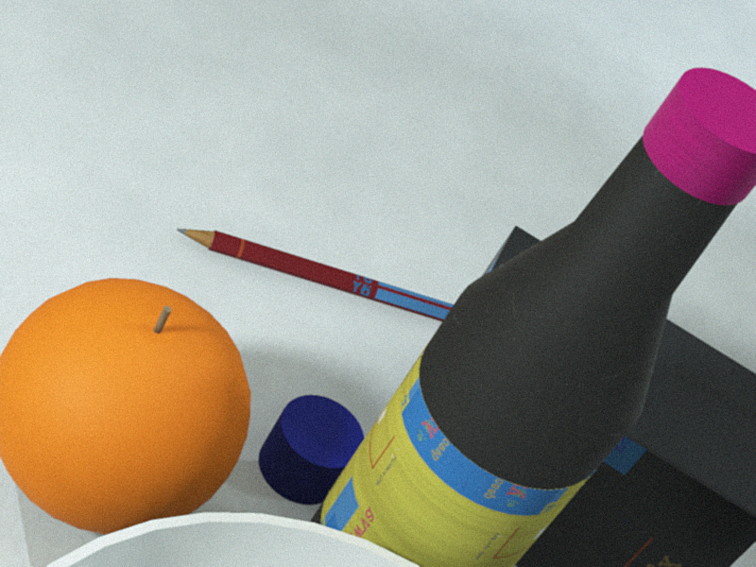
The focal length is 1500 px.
**Question:** How far from the camera would you say the spot at pixel (595, 506) is? Answer in cm. No need to be exact. Spell it out.
**Answer:** fifty-two centimetres

**Question:** depth from camera for the spot at pixel (296, 480)
Answer in cm. No need to be exact. Spell it out.
**Answer:** fifty-two centimetres

**Question:** Estimate the distance from the camera to the pencil at pixel (319, 273). Answer in cm. No need to be exact. Spell it out.
**Answer:** sixty centimetres

**Question:** Find the depth of the bottle at pixel (549, 350). Answer in cm. No need to be exact. Spell it out.
**Answer:** thirty-nine centimetres

**Question:** What's farther from the viewpoint: the cylinder at pixel (309, 448) or the spot at pixel (214, 522)?
**Answer:** the cylinder at pixel (309, 448)

**Question:** Between the spot at pixel (479, 529) and the spot at pixel (466, 279), which is further from where the shot was taken?
**Answer:** the spot at pixel (466, 279)

**Question:** Quick one: depth of the spot at pixel (726, 395)? Answer in cm. No need to be exact. Spell it out.
**Answer:** fifty-three centimetres

**Question:** Determine whether the spot at pixel (589, 503) is located at a distance greater than 70 centimetres from the camera.
**Answer:** no

